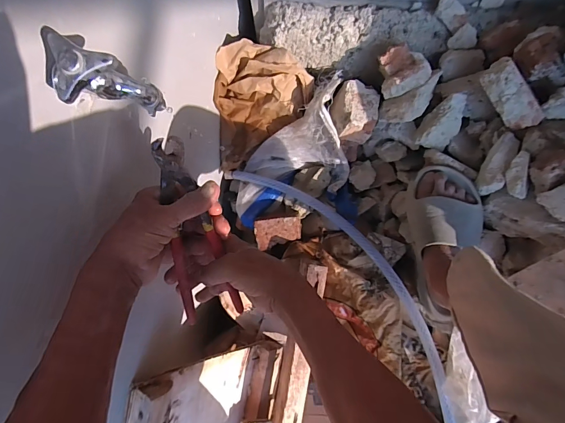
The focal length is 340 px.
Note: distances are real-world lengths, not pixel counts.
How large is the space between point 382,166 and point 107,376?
1.901 ft

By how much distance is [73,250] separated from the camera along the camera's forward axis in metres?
0.344

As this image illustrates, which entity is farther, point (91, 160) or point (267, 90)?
point (267, 90)

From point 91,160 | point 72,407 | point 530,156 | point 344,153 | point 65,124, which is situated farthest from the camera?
point 344,153

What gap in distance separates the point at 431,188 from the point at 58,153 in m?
0.525

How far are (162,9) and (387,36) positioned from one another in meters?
0.386

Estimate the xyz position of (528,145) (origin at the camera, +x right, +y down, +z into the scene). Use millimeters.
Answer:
(383, -103, 531)

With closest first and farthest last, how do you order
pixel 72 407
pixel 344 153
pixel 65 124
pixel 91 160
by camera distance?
pixel 72 407 < pixel 65 124 < pixel 91 160 < pixel 344 153

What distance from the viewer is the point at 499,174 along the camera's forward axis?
532 millimetres

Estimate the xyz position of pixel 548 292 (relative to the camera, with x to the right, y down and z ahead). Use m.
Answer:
(0.357, 0.108, 0.458)

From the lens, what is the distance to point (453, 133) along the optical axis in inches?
23.63

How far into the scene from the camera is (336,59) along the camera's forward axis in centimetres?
65.2

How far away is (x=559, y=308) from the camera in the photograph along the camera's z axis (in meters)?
0.447

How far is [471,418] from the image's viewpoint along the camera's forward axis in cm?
48.5

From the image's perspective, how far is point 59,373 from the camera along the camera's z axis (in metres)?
0.252

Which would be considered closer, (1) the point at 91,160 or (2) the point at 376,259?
(1) the point at 91,160

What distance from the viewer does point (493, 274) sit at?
1.225ft

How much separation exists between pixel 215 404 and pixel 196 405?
0.060m

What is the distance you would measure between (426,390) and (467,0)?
2.283 feet

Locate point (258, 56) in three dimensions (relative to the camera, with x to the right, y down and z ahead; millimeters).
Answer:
(-44, -288, 633)

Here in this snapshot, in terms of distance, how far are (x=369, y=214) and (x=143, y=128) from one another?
0.480 metres

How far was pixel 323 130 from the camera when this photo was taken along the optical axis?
648 mm

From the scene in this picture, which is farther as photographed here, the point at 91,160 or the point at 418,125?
the point at 418,125
